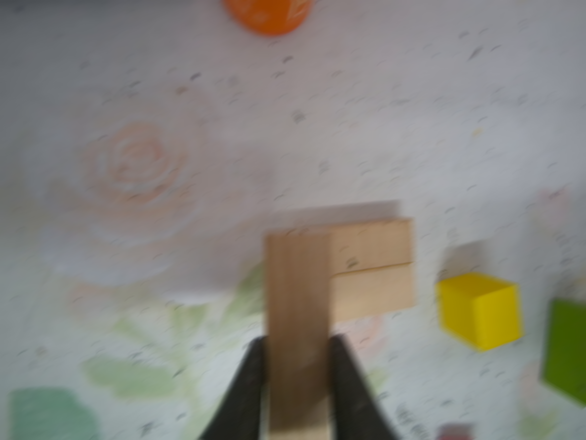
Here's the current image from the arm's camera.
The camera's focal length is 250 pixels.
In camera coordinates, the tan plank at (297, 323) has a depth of 0.088 m.
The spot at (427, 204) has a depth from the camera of 0.161 m.
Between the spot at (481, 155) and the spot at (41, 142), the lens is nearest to the spot at (41, 142).
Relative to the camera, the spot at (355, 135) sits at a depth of 0.149 m.
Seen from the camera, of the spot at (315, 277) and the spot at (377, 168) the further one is the spot at (377, 168).
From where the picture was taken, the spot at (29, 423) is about 0.125 m away.
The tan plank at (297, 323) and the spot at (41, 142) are 0.142 m apart.
